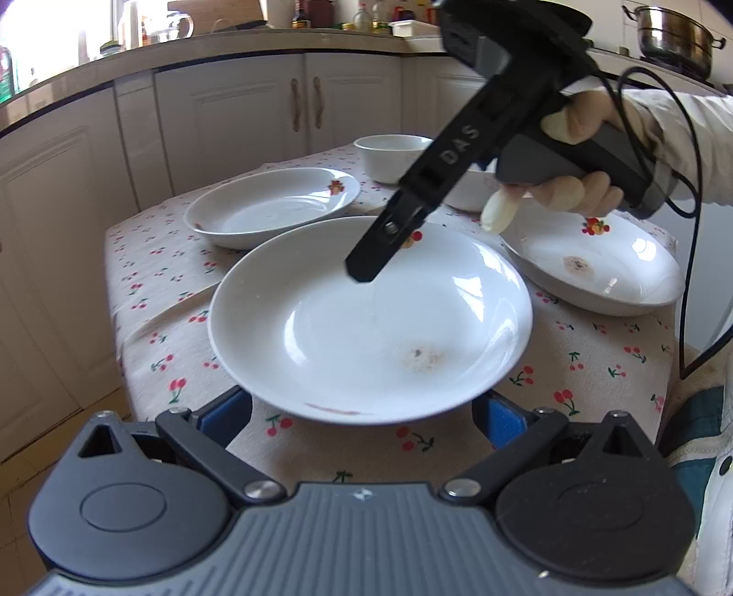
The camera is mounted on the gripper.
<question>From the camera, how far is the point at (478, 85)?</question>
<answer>77.8 cm</answer>
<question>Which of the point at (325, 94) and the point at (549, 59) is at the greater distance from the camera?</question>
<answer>the point at (325, 94)</answer>
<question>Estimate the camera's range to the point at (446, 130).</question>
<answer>12.5 cm</answer>
